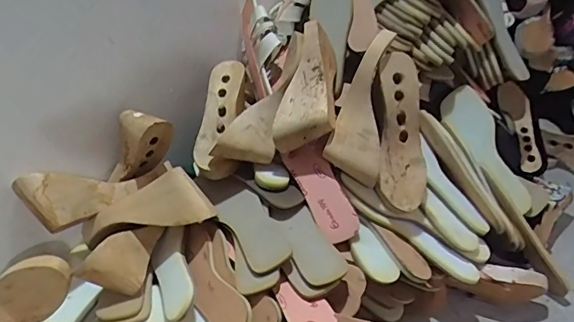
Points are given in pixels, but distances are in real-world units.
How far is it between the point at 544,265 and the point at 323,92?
42.6 centimetres

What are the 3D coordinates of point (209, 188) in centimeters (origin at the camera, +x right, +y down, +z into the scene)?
(-11.6, 4.2, 71.3)

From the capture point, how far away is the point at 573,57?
0.958m

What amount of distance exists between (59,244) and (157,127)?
0.258 m

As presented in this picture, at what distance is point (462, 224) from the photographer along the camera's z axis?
699 millimetres

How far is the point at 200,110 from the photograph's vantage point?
2.585ft

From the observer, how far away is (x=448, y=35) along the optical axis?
74.8 cm

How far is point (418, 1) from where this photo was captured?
2.245ft

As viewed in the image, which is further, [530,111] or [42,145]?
[530,111]

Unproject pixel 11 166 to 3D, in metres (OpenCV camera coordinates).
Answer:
(-0.382, 0.008, 0.662)

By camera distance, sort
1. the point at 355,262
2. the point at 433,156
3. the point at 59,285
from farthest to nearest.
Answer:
the point at 433,156, the point at 355,262, the point at 59,285

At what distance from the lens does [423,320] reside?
699 mm

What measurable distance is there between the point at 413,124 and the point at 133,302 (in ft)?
1.522

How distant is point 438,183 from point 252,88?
0.348 metres

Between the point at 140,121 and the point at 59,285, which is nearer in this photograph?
the point at 59,285

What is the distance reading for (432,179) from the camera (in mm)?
715

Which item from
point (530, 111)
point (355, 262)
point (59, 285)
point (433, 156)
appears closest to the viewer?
point (59, 285)

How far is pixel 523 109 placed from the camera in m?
0.971

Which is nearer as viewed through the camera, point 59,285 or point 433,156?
point 59,285

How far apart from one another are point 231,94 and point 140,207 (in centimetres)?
23.3

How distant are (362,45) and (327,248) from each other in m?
0.311

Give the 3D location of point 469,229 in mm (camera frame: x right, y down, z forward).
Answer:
(267, 100, 698)

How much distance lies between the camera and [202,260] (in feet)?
2.178
